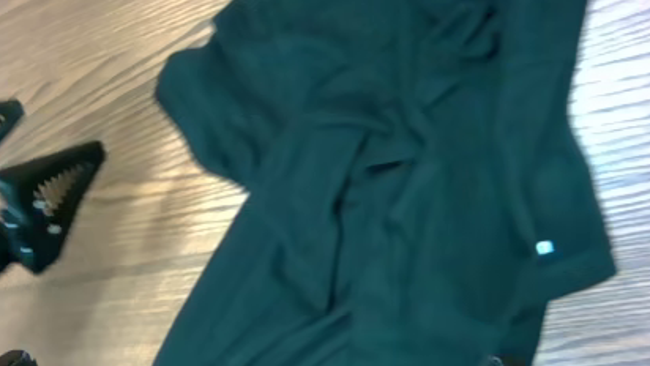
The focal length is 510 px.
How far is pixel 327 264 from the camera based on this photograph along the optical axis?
37.9 centimetres

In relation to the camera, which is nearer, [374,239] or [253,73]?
[374,239]

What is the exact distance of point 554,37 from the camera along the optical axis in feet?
1.146

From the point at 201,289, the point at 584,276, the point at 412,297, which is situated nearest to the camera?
the point at 584,276

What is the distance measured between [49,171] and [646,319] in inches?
14.13

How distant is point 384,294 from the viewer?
0.367m

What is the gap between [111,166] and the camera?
0.446m

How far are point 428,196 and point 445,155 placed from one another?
1.19 inches

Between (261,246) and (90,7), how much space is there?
0.941ft

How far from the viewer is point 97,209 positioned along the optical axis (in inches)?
17.61

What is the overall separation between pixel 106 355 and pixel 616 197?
0.410 m

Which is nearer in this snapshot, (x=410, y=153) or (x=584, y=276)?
(x=584, y=276)

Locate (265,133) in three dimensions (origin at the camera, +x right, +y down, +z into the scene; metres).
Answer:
(-0.048, -0.039, 0.402)

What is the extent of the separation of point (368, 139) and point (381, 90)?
3.6 cm

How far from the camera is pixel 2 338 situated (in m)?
0.472

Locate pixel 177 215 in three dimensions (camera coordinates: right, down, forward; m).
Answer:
(-0.125, 0.027, 0.422)

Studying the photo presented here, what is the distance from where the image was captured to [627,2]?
1.116 ft

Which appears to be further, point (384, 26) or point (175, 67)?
point (175, 67)

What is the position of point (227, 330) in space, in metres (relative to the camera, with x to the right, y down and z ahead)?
(-0.078, 0.118, 0.399)

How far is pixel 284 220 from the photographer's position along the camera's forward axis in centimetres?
39.2

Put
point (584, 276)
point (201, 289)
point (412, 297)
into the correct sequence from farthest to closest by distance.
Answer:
point (201, 289)
point (412, 297)
point (584, 276)

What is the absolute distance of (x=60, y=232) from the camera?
0.955 feet

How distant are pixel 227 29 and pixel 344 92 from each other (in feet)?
0.378
